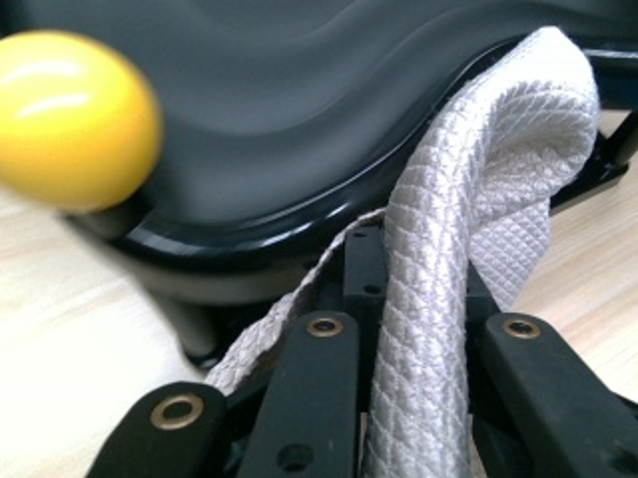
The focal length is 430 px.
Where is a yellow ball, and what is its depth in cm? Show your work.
Position in the image: (56, 114)
Endpoints: (30, 195), (85, 39)
Apparent size = sqrt((85 - 30)^2 + (195 - 39)^2) = 165 px
Physical size: about 3.0 cm
Depth = focal length * physical size / apparent size = 430 * 3.0 / 165 = 7.8 cm
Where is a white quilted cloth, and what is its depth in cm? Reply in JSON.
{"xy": [503, 150], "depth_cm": 9.9}
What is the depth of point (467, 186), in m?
0.080
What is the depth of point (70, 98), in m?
0.072
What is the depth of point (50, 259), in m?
0.210
